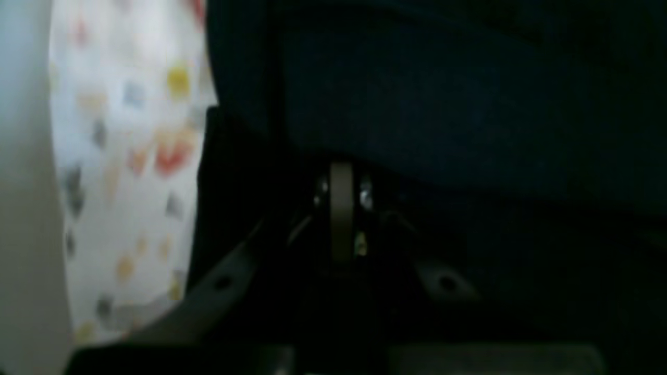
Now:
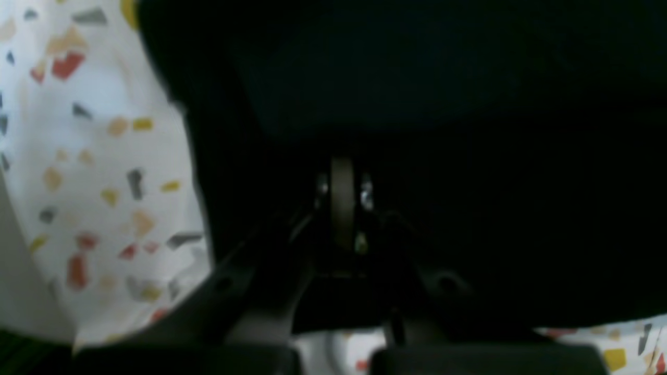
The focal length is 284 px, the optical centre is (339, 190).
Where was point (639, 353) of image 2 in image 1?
out of view
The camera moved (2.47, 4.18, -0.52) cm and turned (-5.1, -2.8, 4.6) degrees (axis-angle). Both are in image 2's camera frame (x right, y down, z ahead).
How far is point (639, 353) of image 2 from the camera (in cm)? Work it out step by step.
In image 1: out of view, so can't triangulate
Estimated depth ≈ 12.5 cm
